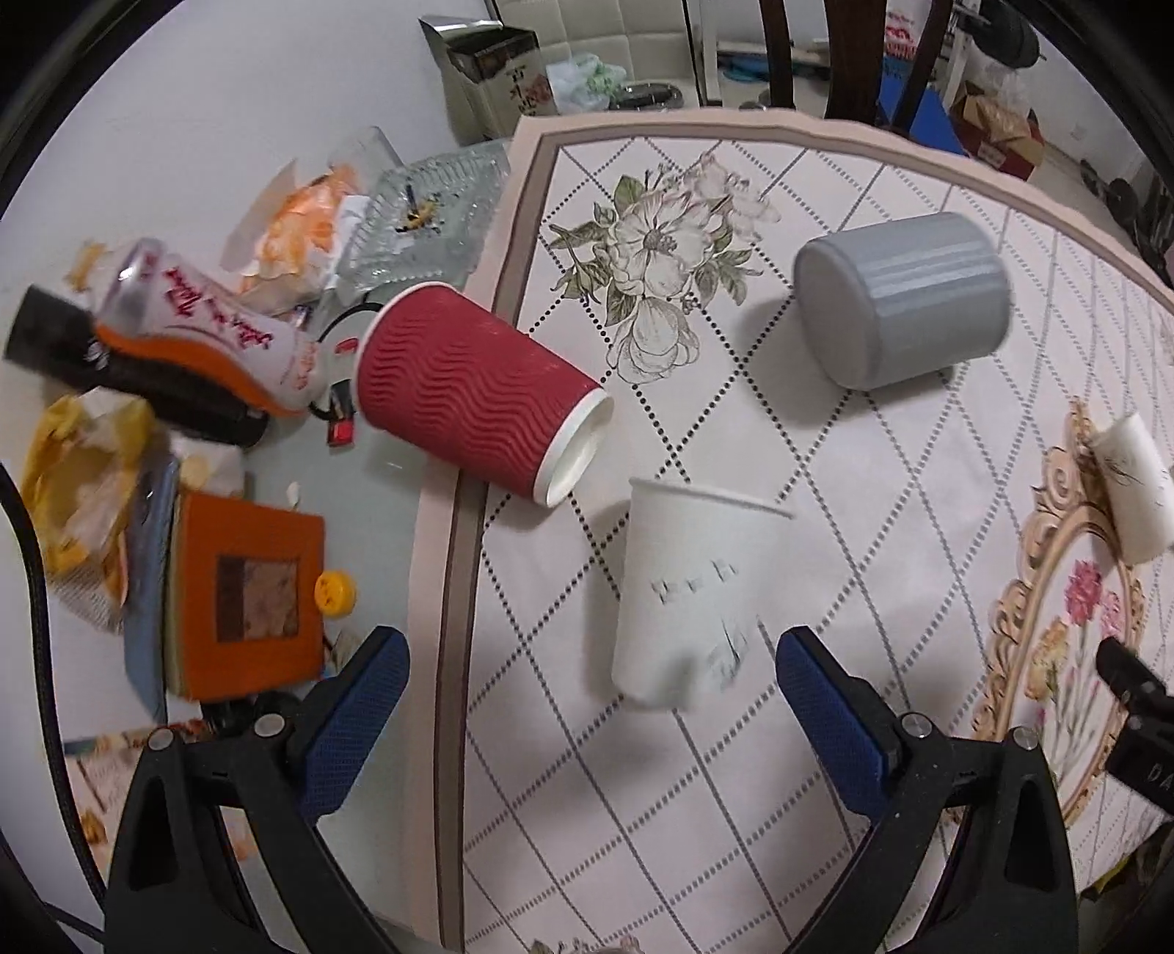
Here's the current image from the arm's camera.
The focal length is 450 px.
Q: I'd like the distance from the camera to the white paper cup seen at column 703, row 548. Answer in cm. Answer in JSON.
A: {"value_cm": 15.9}
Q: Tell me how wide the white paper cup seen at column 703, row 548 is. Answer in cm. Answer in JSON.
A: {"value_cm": 5.5}
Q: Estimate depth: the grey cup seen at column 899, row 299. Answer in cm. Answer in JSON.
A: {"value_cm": 14.6}
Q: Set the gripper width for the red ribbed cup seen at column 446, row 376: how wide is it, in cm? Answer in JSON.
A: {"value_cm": 6.8}
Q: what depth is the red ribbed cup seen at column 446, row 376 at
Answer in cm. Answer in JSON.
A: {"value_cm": 18.3}
